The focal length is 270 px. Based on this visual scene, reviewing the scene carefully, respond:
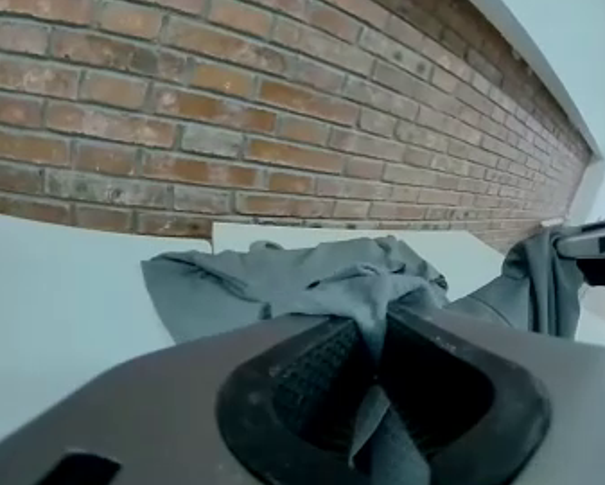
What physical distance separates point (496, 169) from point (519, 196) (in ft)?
1.305

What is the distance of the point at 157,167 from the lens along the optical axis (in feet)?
1.590

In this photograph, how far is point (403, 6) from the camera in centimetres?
43.2

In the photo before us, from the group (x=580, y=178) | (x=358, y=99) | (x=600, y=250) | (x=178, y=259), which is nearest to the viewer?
(x=600, y=250)

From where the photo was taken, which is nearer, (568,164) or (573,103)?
(573,103)

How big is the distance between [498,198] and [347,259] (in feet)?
3.226

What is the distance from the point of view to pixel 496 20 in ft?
1.449

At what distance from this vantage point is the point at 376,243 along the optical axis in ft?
1.794

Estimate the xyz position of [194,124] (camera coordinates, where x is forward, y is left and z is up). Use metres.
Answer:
(0.464, 0.206, 0.204)

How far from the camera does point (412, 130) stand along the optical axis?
0.637m

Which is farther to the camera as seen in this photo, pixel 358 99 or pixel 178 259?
pixel 358 99

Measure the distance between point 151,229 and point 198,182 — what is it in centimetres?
13.7

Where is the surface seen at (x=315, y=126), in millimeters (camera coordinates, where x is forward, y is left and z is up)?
(544, -20, 246)

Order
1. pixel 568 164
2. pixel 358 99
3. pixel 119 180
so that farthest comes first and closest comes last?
pixel 568 164
pixel 358 99
pixel 119 180

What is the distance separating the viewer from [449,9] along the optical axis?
460 mm

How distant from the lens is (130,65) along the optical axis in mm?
371

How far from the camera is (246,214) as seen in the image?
605 mm

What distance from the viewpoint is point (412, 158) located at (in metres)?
0.692

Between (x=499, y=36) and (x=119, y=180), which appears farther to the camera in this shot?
(x=499, y=36)

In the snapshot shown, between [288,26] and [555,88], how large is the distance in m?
1.125

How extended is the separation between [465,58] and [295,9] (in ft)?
1.752

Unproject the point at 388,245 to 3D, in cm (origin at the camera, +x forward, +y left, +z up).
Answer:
(55.3, -17.8, -1.0)

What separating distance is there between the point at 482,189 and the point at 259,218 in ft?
2.883
